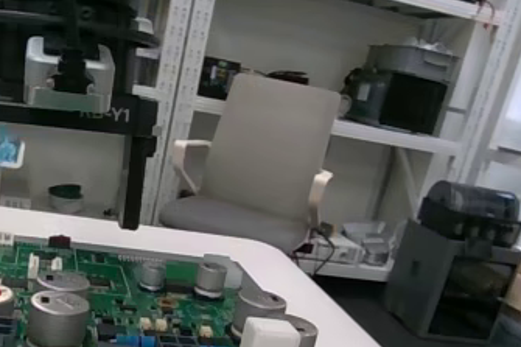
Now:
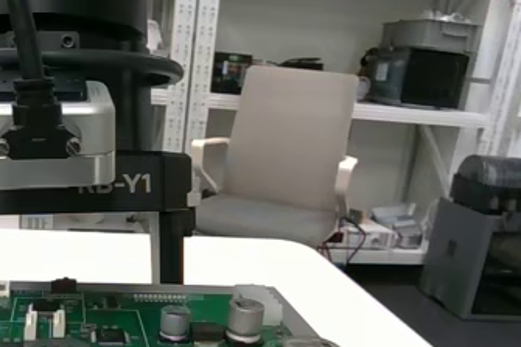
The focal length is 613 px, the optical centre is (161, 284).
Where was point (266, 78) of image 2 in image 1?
[252, 86]
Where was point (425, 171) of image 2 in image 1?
[397, 193]
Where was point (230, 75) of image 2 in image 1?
[218, 80]
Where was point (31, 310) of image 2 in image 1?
[33, 256]
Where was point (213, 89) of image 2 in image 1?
[200, 92]
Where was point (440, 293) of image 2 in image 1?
[401, 311]
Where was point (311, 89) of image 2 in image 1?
[295, 102]
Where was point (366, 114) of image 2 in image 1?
[345, 131]
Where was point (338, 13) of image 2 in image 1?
[327, 31]
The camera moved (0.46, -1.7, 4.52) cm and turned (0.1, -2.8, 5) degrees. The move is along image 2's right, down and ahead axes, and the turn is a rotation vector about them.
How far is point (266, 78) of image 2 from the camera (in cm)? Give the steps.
In image 1: (252, 86)
Lens distortion: small
Corrected for the turn = (252, 86) rotated by (-0.1, 2.8, -5) degrees = (265, 77)
Parallax in x = 265 - 266 = -1 px, too small to triangulate
Depth by eye ~ 250.2 cm
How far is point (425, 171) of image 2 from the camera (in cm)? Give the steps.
In image 1: (397, 193)
Lens distortion: small
Corrected for the turn = (397, 193) rotated by (-0.1, 2.8, -5) degrees = (423, 170)
Parallax in x = 423 - 425 = -2 px, too small to triangulate
Depth by eye ~ 336.8 cm
